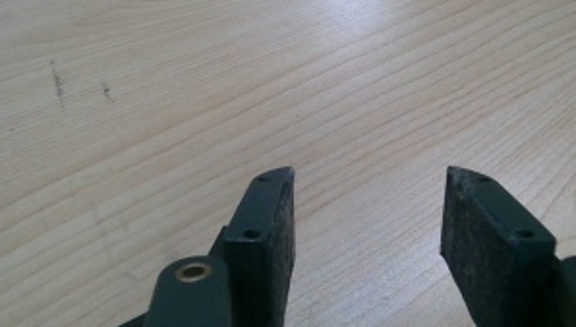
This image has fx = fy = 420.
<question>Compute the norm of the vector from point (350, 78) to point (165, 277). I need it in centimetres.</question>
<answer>15.7 centimeters</answer>
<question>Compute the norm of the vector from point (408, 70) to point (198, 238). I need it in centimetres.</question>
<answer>12.8 centimeters</answer>
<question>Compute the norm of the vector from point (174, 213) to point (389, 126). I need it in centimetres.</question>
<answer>9.9 centimeters</answer>
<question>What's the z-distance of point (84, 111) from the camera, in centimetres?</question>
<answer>20.9 centimeters</answer>
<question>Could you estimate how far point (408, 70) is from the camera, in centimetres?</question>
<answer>20.7 centimeters</answer>
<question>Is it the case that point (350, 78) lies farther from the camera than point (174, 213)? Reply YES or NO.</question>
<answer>YES</answer>
